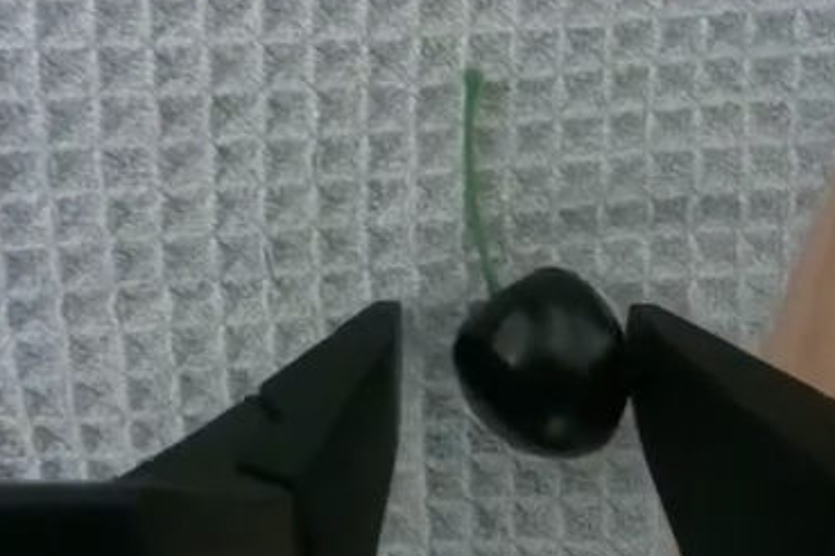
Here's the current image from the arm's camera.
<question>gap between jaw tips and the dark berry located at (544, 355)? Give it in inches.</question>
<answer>roughly 0.4 inches</answer>
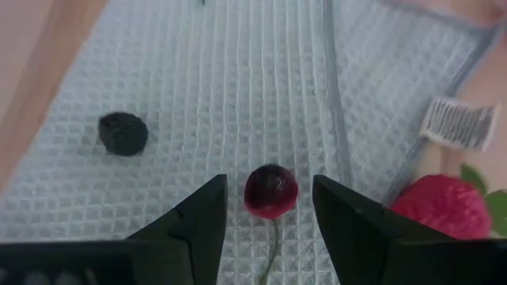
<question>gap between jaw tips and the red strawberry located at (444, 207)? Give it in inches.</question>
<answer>roughly 2.6 inches</answer>
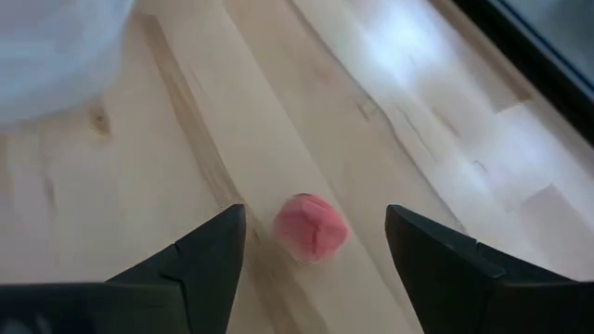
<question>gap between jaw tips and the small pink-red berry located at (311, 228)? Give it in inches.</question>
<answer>roughly 0.5 inches</answer>
